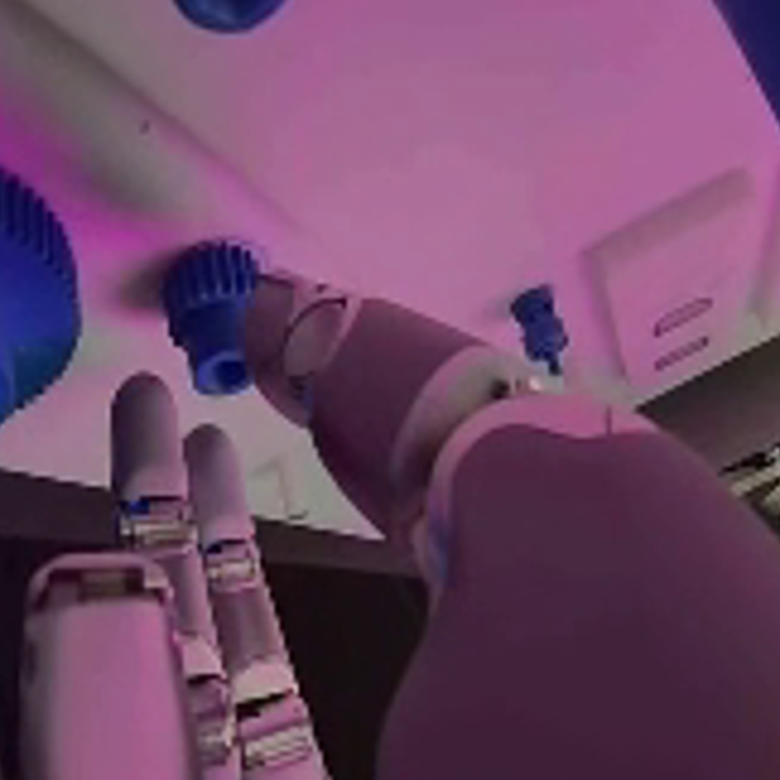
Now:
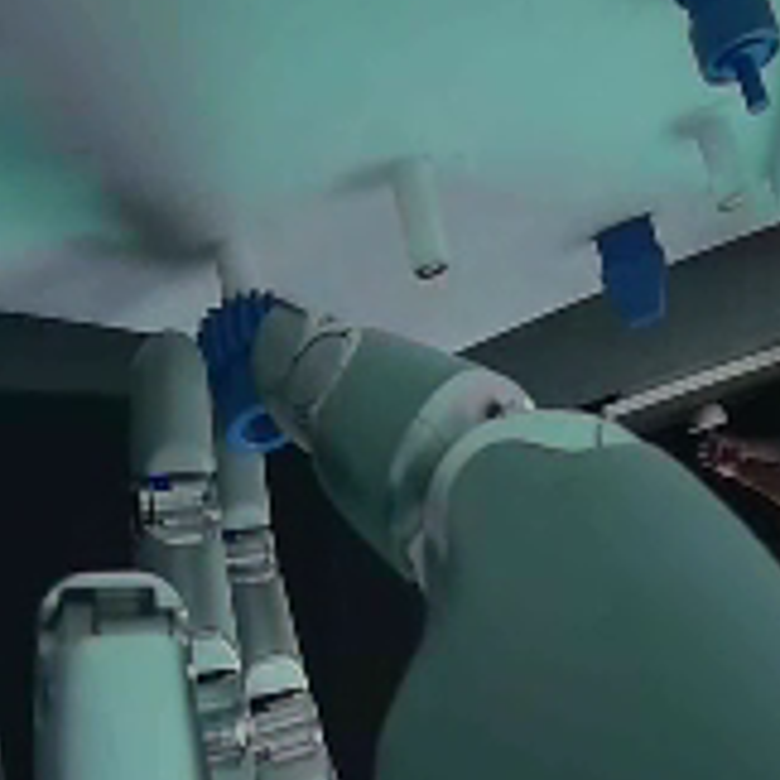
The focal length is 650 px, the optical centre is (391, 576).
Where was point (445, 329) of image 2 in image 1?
hidden
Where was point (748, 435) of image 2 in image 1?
hidden
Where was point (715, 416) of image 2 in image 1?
hidden
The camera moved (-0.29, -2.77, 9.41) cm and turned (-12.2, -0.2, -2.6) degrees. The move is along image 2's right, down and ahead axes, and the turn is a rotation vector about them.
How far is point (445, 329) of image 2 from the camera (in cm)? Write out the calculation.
Match in image 1: hidden, so can't triangulate
Estimated depth ≈ 24.3 cm
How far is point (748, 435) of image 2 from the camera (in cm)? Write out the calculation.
Match in image 1: hidden, so can't triangulate
Estimated depth ≈ 184.0 cm
